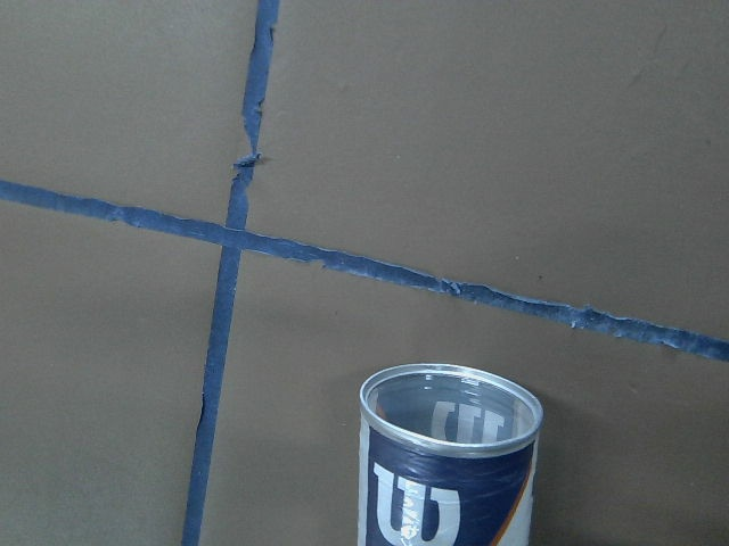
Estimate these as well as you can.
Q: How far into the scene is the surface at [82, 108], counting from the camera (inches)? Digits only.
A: 10
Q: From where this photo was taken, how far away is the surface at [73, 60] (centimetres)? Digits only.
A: 26
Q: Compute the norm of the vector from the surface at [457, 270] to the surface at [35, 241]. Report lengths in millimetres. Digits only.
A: 219
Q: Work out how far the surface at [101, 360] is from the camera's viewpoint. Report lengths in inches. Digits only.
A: 11
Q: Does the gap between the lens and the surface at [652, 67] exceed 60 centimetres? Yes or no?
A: No.
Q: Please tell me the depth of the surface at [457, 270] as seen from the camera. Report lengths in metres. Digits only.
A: 0.25
